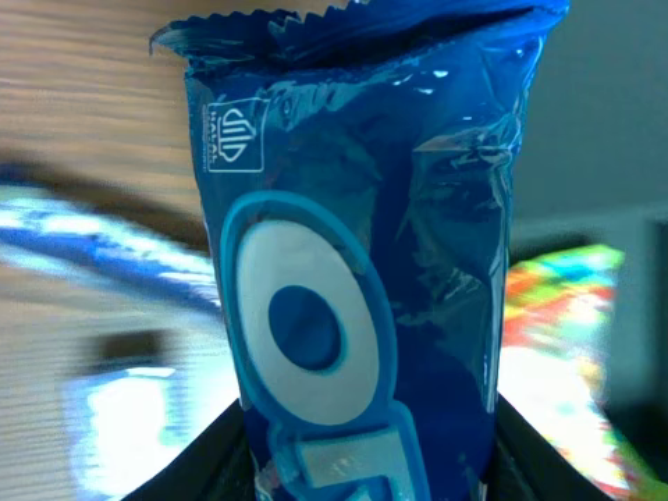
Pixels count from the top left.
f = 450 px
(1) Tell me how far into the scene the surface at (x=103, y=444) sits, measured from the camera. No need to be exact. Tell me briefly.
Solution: About 210 millimeters from the camera.
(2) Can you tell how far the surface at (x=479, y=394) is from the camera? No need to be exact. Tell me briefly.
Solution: Approximately 63 millimeters.
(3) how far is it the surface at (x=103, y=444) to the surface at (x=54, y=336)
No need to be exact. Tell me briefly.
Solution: Somewhere around 56 millimeters.
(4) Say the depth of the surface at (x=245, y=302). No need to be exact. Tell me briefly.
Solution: 66 millimeters or so.
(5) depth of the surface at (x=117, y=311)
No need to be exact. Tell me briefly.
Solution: Depth: 226 millimeters.
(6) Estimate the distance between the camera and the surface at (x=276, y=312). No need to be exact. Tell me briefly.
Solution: Somewhere near 64 millimeters.
